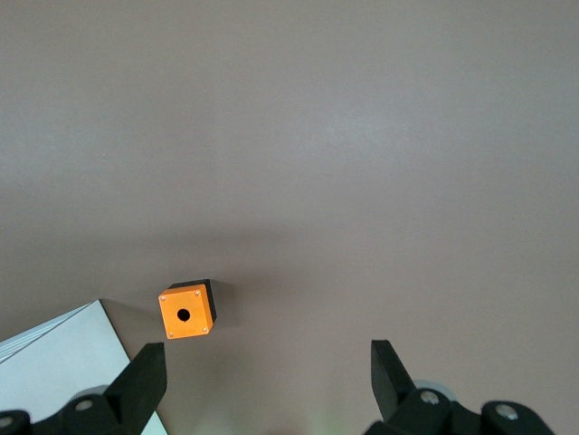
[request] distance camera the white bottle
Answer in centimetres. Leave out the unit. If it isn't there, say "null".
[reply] null
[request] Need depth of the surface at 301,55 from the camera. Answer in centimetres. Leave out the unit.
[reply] 58.3
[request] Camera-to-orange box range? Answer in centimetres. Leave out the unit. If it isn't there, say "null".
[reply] 59.1
